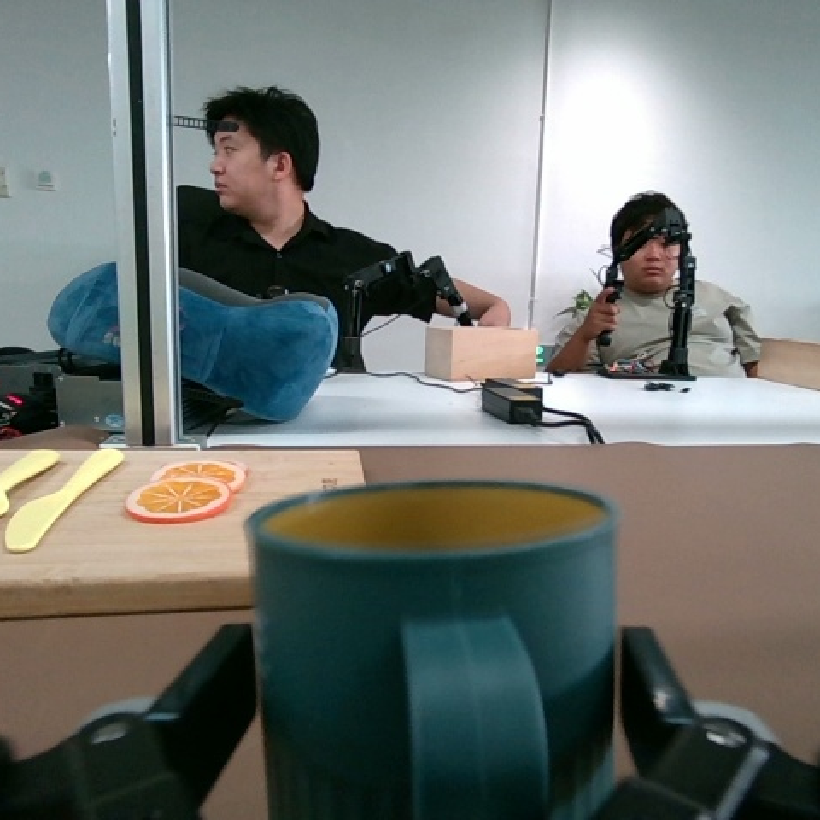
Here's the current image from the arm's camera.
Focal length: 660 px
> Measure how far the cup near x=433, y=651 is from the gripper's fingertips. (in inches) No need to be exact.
3 in in a straight line.
